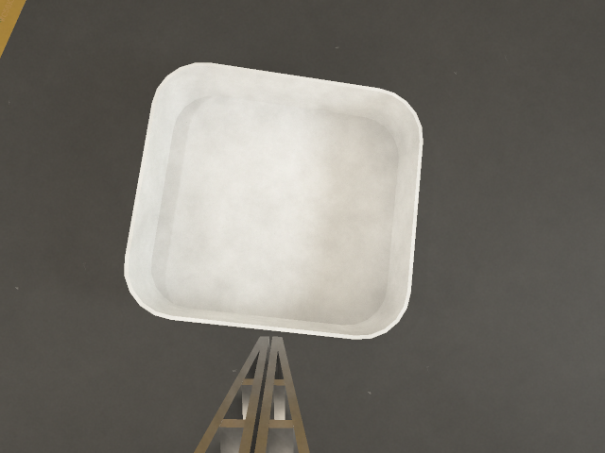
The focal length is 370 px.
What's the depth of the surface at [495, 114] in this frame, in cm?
around 46 cm

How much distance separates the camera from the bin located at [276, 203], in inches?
around 17 in

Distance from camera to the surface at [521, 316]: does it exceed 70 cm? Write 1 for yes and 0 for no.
0

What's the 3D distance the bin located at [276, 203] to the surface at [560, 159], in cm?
around 36 cm

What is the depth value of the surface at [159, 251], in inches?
around 16 in

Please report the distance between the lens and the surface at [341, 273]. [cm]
around 42 cm

